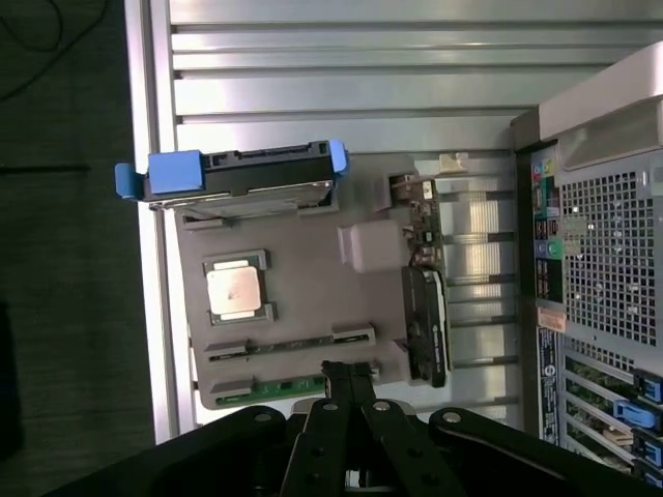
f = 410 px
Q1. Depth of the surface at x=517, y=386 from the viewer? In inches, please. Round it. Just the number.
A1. 15

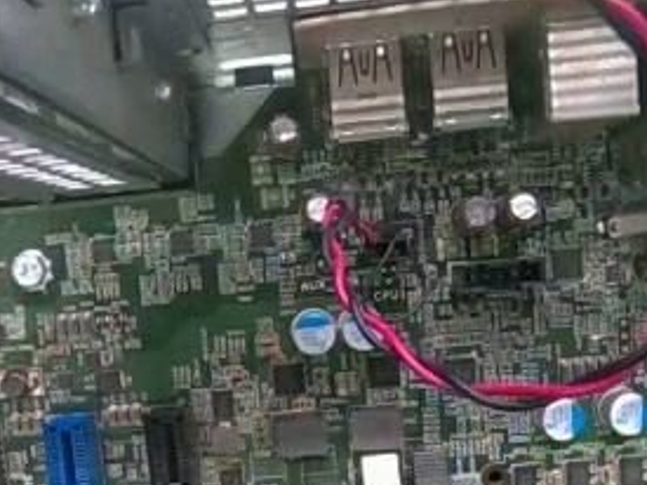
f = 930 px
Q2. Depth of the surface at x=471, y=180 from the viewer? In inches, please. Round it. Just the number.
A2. 7

